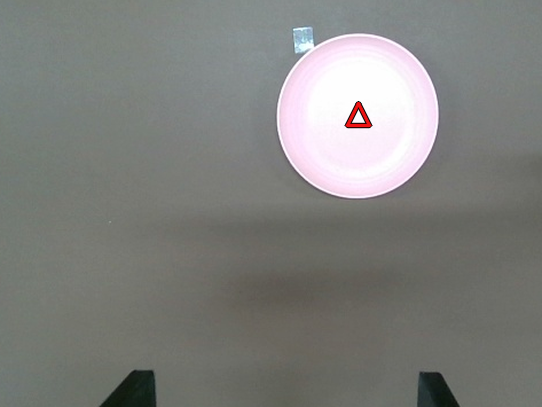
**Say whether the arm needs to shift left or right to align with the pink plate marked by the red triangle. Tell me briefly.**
The pink plate marked by the red triangle? right.

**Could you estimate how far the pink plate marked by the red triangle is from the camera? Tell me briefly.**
Depth: 560 mm.

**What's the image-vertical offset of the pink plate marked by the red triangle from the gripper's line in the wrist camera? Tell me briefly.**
151 mm up relative to the gripper axis.

